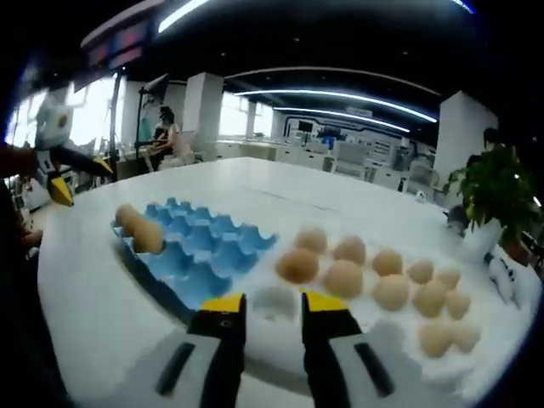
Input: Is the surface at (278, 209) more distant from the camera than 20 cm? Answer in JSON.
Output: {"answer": true}
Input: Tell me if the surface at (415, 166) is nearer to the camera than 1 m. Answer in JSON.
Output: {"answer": false}
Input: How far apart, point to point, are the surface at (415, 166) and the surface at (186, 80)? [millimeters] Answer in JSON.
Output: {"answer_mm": 5423}
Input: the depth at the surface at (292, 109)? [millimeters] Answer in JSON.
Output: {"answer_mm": 5674}
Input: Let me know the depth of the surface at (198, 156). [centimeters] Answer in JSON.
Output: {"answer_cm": 216.5}
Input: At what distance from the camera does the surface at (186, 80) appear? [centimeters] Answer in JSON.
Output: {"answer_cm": 342.3}
